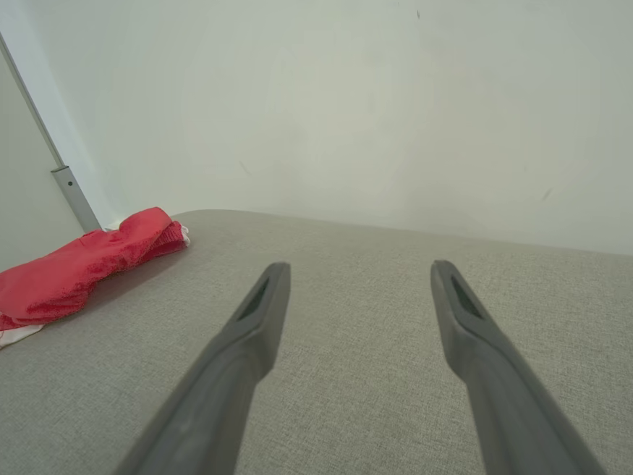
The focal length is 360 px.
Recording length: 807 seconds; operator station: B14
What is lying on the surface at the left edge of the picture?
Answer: It is a crumpled piece of red fabric with some white showing at its edges.
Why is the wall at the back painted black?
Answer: The wall at the back isn't black; it is a pale, whitish color.
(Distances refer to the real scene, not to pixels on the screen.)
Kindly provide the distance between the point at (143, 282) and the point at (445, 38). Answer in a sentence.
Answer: The direct distance between the point at (143, 282) and the point at (445, 38) works out to 0.460 metres.
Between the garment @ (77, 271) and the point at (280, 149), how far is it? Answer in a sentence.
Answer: A string stretched from the point at (280, 149) to the garment @ (77, 271) would measure 0.390 metres.
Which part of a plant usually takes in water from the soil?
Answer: The roots
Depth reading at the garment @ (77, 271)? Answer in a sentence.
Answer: Relative to the camera, the garment @ (77, 271) sits at a depth of 0.366 metres.
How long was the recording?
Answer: The recording was 807 seconds long.
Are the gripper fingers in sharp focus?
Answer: No, they look somewhat blurry.
